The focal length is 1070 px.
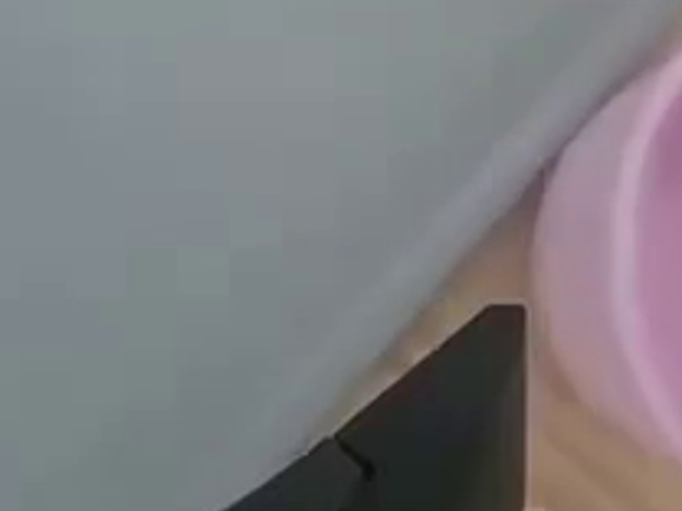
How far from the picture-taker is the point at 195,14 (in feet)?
0.755

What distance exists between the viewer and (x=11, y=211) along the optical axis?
0.753 feet

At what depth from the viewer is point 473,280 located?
228mm

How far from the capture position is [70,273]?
0.751ft

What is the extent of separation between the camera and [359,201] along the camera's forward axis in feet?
0.750

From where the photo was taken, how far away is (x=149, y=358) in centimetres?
22.8

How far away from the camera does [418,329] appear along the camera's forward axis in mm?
228

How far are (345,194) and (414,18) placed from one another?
41mm

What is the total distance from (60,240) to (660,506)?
0.137 m

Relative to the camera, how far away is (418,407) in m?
0.081

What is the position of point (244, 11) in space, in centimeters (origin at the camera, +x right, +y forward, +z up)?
(-2.0, 23.0, 5.2)

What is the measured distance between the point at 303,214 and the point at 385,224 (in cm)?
1.7

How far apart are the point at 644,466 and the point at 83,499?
11.5 centimetres

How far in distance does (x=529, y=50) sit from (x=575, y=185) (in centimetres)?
3.9

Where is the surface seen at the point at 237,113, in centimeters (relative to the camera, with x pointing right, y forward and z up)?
(-2.1, 22.9, 3.0)

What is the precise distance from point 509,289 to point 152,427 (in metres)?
0.077

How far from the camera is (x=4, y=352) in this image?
22.9 centimetres

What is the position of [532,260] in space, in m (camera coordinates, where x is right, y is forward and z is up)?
(0.042, 0.228, -0.001)
